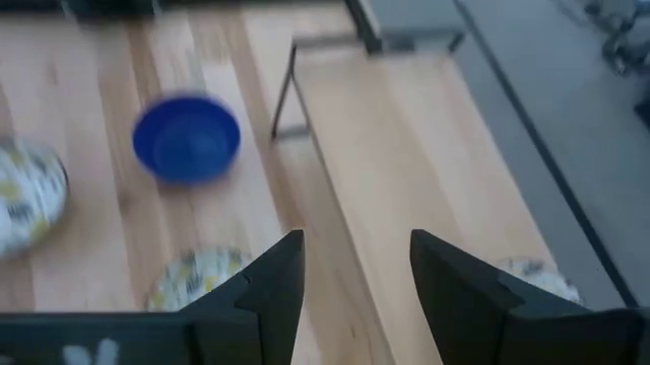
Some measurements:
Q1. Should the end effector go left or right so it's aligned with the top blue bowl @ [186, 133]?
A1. Confirmed: left.

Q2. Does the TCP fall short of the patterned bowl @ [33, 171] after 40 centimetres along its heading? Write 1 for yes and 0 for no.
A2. 0

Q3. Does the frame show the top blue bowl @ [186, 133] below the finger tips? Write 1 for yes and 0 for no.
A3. 0.

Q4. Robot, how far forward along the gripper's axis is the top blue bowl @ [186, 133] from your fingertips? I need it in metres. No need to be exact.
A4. 0.34 metres forward.

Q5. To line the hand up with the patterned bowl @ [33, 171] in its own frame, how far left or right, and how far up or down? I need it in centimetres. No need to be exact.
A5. The alignment correction needed for the patterned bowl @ [33, 171] in gripper coordinates is 33 centimetres to the left and 6 centimetres down.

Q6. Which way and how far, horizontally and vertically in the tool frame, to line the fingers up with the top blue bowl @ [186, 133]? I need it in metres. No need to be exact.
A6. Aligning the claw with the top blue bowl @ [186, 133] in the gripper's frame takes 0.20 metres to the left and 0.03 metres down.

